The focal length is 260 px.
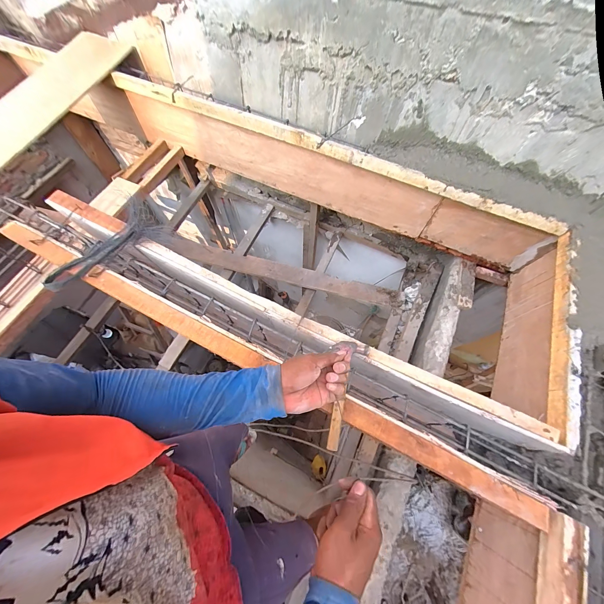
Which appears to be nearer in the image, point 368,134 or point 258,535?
point 258,535

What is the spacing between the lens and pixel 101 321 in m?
1.458

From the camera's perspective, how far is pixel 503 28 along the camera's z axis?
0.766 m

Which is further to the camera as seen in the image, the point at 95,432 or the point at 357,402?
the point at 357,402

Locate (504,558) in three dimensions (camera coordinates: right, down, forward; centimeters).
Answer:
(55.0, 69.7, 71.6)

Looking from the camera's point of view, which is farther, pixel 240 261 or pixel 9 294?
pixel 240 261

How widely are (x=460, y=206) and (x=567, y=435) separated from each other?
0.839m

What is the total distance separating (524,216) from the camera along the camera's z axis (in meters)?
0.979

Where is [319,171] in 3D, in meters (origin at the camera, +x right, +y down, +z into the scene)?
(0.081, -0.609, 1.227)

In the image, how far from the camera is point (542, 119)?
90.0 centimetres

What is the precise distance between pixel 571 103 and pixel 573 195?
340mm

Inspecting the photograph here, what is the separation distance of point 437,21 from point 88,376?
1.278 meters

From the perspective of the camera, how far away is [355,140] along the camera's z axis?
47.62 inches

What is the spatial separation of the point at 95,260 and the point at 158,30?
1065mm

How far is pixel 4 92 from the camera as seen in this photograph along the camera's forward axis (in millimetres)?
1238

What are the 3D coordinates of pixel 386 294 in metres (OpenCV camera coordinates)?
(0.485, -0.044, 1.511)

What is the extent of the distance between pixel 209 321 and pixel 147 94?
1224 mm

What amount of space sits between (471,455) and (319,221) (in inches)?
55.60

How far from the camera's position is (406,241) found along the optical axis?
64.13 inches

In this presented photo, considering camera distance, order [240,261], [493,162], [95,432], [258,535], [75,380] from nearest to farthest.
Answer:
1. [95,432]
2. [75,380]
3. [258,535]
4. [493,162]
5. [240,261]

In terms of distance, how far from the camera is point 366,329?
9.495 feet

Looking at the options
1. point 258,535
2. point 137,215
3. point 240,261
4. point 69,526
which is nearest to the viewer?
point 69,526

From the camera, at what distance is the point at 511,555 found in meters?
0.720
